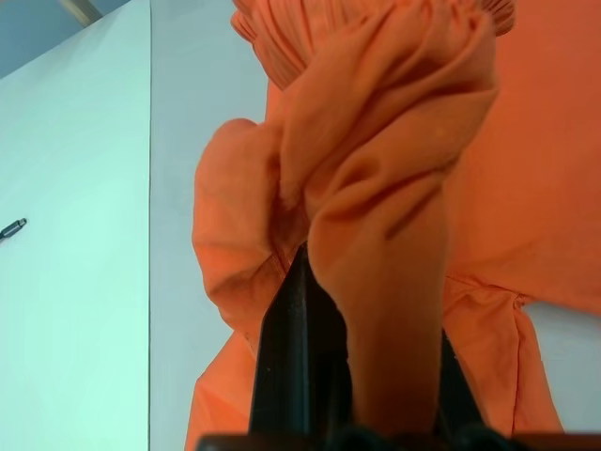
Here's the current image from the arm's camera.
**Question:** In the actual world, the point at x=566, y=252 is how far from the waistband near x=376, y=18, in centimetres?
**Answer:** ~15.2 cm

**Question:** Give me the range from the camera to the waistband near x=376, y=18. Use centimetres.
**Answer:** ~6.7 cm

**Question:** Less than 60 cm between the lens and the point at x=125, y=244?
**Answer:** yes

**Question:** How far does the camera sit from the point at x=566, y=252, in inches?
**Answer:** ~6.4 in

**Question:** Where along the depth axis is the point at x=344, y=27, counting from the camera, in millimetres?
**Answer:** ~74 mm

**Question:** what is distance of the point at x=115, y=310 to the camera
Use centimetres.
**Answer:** ~30.9 cm

